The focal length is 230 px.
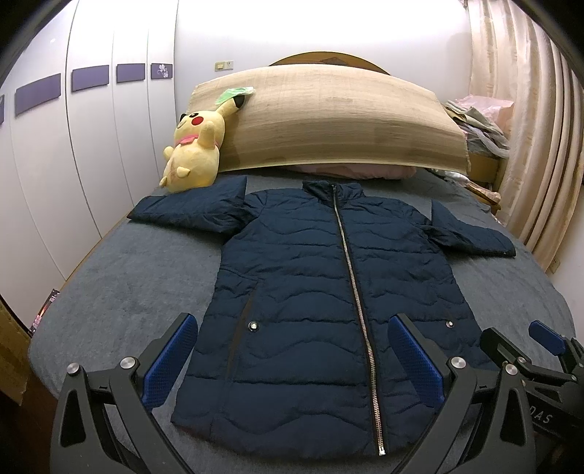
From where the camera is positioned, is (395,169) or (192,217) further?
(395,169)

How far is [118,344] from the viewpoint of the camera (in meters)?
0.243

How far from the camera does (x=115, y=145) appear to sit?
1033mm

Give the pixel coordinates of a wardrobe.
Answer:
(54, 175)

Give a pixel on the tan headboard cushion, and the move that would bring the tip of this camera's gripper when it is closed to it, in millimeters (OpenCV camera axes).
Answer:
(328, 120), offset (125, -469, 521)

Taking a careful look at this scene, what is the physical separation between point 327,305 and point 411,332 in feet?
0.791

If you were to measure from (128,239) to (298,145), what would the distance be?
601mm

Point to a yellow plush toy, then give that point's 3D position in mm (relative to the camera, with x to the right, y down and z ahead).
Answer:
(195, 149), at (-278, -295, 566)

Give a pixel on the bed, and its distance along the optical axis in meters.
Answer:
[120, 291], 0.327 meters

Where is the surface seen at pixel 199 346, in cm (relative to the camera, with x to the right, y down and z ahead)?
(-12.2, 12.9, 26.4)

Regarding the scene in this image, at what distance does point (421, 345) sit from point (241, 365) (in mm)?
226

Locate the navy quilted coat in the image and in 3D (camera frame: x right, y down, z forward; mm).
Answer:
(321,299), at (46, 74, 332)

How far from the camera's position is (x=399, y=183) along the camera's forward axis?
0.798m

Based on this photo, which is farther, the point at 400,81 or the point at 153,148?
the point at 153,148

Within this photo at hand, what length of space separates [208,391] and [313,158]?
0.730 m

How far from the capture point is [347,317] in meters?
0.305

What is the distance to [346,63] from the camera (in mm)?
1242

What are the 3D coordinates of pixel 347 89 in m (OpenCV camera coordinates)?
(0.210, -0.603, 0.663)

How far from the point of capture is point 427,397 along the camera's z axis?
0.061 metres

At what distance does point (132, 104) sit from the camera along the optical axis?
105.7cm

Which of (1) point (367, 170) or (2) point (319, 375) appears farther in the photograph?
(1) point (367, 170)

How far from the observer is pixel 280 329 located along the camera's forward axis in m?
0.288
